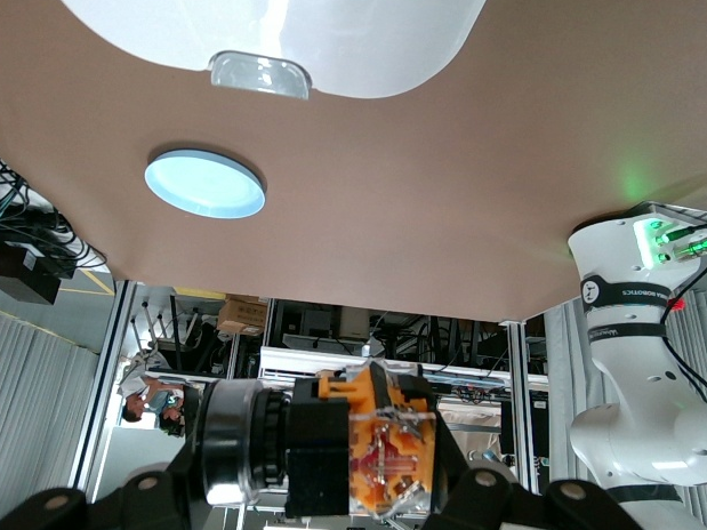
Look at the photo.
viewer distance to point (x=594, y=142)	55.9 centimetres.
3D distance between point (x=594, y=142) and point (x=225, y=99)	46.4 centimetres.
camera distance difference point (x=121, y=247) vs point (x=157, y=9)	76.7 centimetres.
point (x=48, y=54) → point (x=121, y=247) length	59.8 centimetres.
